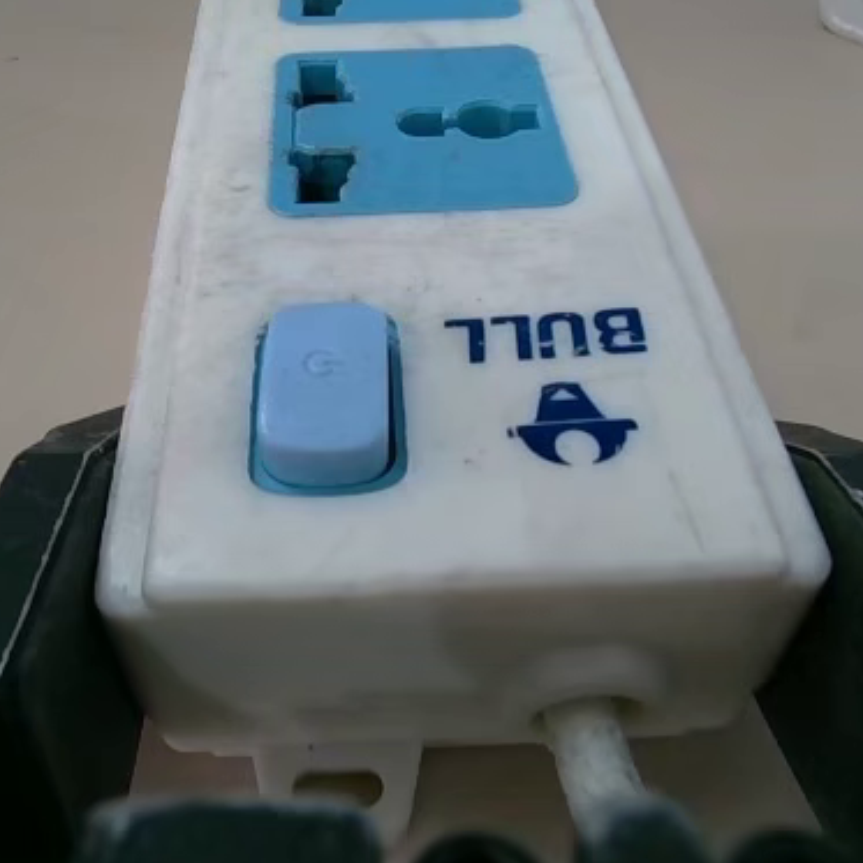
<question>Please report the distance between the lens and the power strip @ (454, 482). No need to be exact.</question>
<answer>3 in</answer>
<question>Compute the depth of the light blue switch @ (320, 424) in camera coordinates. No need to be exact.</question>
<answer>3 in</answer>
